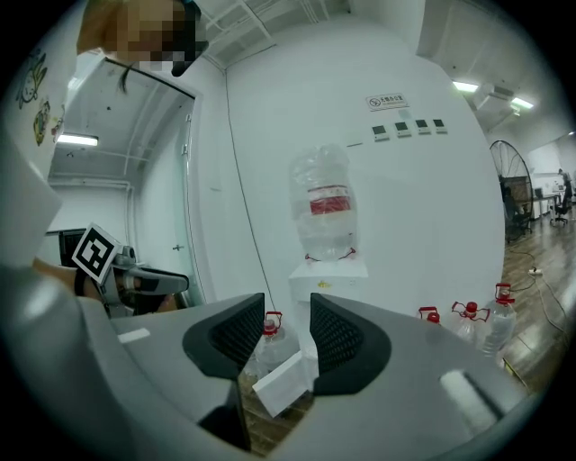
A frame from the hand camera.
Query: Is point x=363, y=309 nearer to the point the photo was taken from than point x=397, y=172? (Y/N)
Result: Y
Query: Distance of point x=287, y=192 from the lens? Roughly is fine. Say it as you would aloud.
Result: seventy-nine centimetres
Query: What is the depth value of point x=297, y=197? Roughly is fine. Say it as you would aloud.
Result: fifty-two centimetres
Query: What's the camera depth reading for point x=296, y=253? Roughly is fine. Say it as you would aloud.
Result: seventy-nine centimetres
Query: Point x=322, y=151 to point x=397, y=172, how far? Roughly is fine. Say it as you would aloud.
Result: forty-four centimetres
